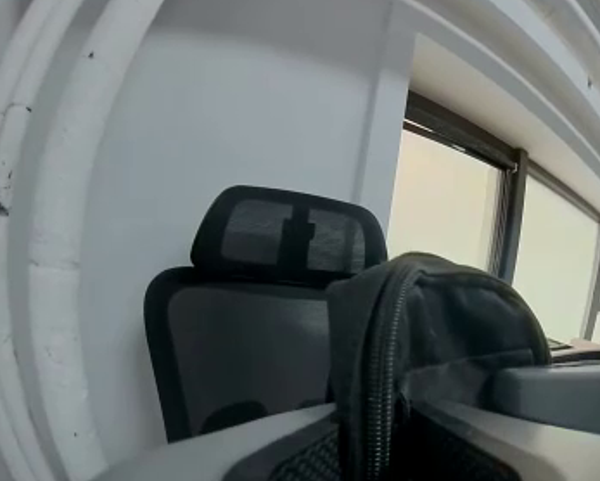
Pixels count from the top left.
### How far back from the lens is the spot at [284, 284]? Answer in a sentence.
Relative to the camera, the spot at [284, 284] sits at a depth of 52.6 centimeters.

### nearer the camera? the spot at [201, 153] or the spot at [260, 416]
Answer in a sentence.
In this photo, of the spot at [201, 153] and the spot at [260, 416], the one closer to the camera is the spot at [260, 416].

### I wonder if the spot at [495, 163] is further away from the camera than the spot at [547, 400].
yes

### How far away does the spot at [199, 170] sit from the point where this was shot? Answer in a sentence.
In camera coordinates, the spot at [199, 170] has a depth of 60.2 centimeters.

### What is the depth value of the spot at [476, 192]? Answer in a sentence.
Judging by eye, the spot at [476, 192] is 111.7 centimeters from the camera.

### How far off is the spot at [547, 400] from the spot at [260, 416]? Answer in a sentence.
The Euclidean distance from the spot at [260, 416] to the spot at [547, 400] measures 49.4 centimeters.

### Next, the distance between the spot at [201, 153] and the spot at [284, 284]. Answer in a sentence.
Going straight from the spot at [201, 153] to the spot at [284, 284] covers 34.9 centimeters.

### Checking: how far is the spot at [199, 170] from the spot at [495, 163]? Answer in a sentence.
Going straight from the spot at [199, 170] to the spot at [495, 163] covers 131.4 centimeters.

